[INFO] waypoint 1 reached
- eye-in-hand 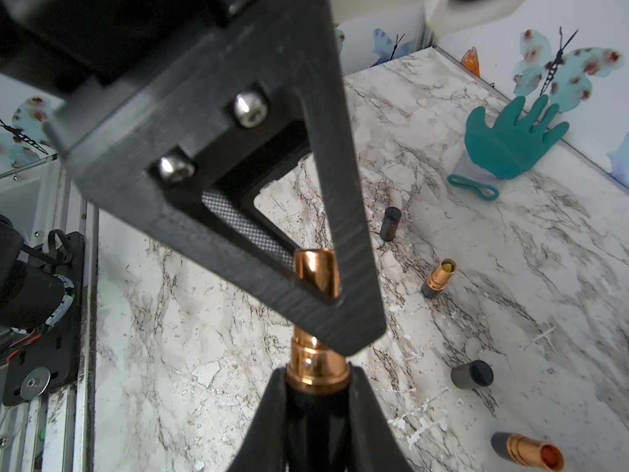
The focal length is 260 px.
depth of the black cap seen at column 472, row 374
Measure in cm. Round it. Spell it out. Twenty-three centimetres.
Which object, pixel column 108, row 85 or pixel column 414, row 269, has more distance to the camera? Pixel column 414, row 269.
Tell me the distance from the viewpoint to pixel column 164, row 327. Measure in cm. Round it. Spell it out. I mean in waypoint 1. Thirty-one centimetres.
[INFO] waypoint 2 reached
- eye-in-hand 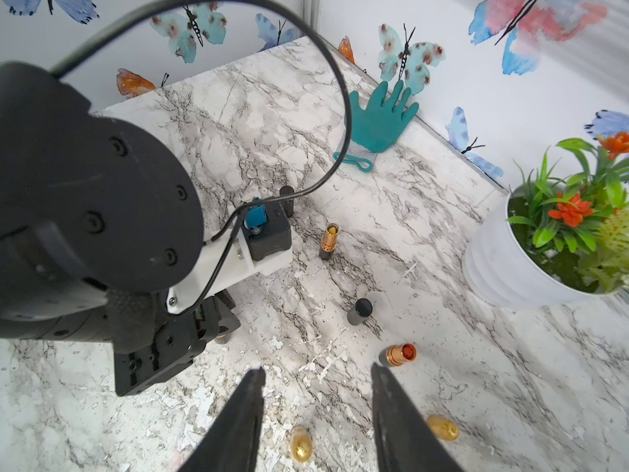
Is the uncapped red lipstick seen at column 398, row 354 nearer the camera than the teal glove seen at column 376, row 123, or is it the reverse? The uncapped red lipstick.
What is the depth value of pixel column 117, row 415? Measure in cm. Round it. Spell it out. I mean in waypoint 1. Twenty-seven centimetres.
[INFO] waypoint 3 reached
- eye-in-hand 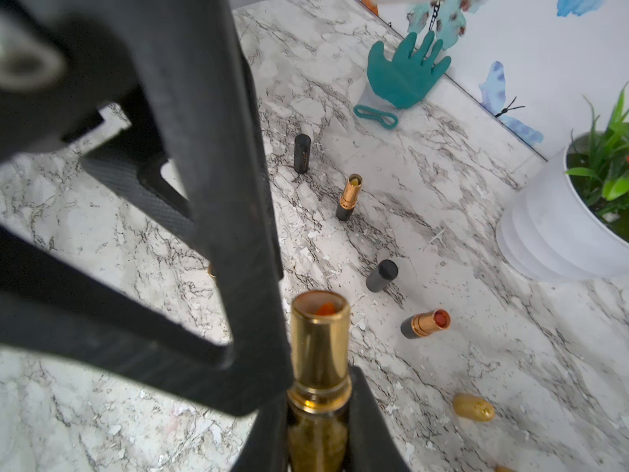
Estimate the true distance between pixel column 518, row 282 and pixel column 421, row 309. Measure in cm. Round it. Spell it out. Thirteen centimetres.
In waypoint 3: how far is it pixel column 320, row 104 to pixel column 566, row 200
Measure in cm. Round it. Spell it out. Thirty-one centimetres.
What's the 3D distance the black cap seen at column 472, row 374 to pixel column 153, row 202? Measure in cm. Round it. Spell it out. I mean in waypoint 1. Twenty-seven centimetres.
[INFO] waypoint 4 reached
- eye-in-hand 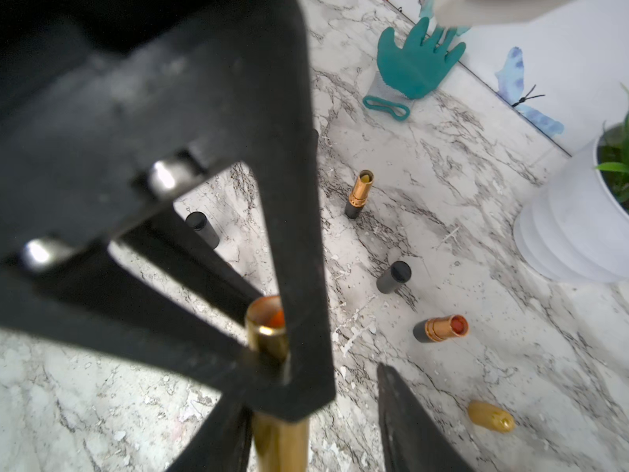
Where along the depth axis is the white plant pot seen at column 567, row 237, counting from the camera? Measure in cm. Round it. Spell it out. Twenty-four centimetres.
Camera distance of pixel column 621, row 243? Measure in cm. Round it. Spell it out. Twenty-one centimetres.
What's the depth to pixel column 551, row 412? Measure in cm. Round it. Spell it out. Twenty-five centimetres.
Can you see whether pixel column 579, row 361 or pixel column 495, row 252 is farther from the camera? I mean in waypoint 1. Pixel column 495, row 252.
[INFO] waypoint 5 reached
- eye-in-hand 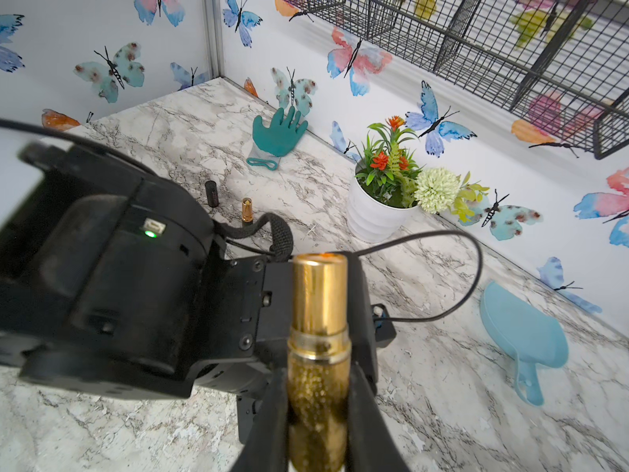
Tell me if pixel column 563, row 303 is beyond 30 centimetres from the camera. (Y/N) Y.
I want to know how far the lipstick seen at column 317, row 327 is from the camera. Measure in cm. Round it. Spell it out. Seven centimetres.
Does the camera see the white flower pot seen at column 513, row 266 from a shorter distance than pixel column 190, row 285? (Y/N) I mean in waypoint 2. N.
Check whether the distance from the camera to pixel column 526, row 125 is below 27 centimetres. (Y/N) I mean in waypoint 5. N.
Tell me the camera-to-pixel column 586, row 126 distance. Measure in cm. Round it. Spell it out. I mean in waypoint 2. Thirty-six centimetres.
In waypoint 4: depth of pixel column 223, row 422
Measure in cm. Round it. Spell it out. Seven centimetres.
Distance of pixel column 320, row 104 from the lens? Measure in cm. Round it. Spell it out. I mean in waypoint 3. Forty centimetres.
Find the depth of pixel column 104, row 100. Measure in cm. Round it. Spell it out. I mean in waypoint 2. Forty-nine centimetres.
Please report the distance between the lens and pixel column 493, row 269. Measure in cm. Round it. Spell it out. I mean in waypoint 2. Thirty centimetres.
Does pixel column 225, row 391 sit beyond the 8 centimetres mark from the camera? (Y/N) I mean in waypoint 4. N.
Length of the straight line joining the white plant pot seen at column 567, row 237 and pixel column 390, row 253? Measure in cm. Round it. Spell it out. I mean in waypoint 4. Sixteen centimetres.
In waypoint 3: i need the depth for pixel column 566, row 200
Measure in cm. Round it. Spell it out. Twenty-three centimetres.
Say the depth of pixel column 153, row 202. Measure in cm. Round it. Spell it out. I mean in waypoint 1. Six centimetres.
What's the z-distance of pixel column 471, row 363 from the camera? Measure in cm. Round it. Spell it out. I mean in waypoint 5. Forty-two centimetres.
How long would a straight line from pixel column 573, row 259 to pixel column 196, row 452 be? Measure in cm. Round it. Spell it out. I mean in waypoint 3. Thirty-seven centimetres.
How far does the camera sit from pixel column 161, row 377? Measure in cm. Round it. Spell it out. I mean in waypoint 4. Twenty-three centimetres.
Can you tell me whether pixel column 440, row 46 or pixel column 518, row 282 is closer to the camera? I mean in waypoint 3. Pixel column 518, row 282.
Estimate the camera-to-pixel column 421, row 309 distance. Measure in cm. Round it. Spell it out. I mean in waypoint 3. Twenty-nine centimetres.
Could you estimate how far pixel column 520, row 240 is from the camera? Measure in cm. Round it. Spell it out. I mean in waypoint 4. Thirty centimetres.
